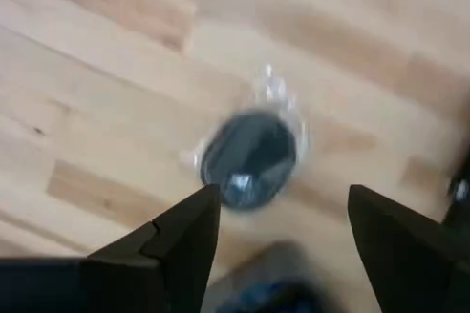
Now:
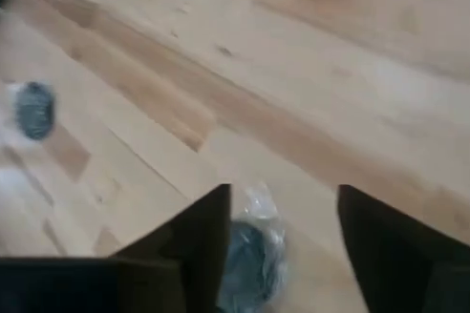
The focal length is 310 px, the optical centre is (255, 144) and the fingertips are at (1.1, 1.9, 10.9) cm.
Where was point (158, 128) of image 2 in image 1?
[113, 26]
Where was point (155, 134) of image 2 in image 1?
[110, 36]
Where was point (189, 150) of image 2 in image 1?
[169, 51]
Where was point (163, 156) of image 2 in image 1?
[132, 63]
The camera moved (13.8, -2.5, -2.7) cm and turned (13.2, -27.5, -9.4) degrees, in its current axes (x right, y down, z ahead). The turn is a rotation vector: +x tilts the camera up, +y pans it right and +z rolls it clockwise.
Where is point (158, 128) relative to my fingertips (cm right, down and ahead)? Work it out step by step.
In image 1: (113, 26)
Lens distortion: small
Corrected for the turn = (113, 26) rotated by (-13.2, 27.5, 9.4) degrees = (286, 102)
Disparity in x = 286 - 158 = 128 px
Pixels from centre = 286 - 255 = 31 px
Depth = (focal length × move right - pixels from centre × move ahead) / disparity = (310 × 13.8 - 31 × (-2.7)) / 128 = (4278 - (-83.7)) / 128 = 4361.7 / 128 = 34.1 cm
Right of the camera = (x - centre x) × depth / focal length = (158 - 255) × 34.1 / 310 = -10.7 cm
Down from the camera = (y - centre y) × depth / focal length = (128 - 144) × 34.1 / 310 = -1.8 cm
Offset = (right, down, depth) - fingertips = (-10.7, -1.8, 34.1) - (1.1, 1.9, 10.9) = (-11.8, -3.7, 23.2) cm
Would the fingertips close on that exact spot? no
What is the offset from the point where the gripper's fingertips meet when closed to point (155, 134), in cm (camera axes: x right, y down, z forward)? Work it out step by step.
In image 1: (110, 36)
Lens distortion: small
Corrected for the turn = (110, 36) rotated by (-13.2, 27.5, 9.4) degrees = (282, 110)
Disparity in x = 282 - 155 = 127 px
Pixels from centre = 282 - 255 = 27 px
Depth = (focal length × move right - pixels from centre × move ahead) / disparity = (310 × 13.8 - 27 × (-2.7)) / 127 = (4278 - (-72.9)) / 127 = 4350.9 / 127 = 34.3 cm
Right of the camera = (x - centre x) × depth / focal length = (155 - 255) × 34.3 / 310 = -11.1 cm
Down from the camera = (y - centre y) × depth / focal length = (134 - 144) × 34.3 / 310 = -1.1 cm
Offset = (right, down, depth) - fingertips = (-11.1, -1.1, 34.3) - (1.1, 1.9, 10.9) = (-12.2, -3.0, 23.4) cm
Would the fingertips close on that exact spot? no
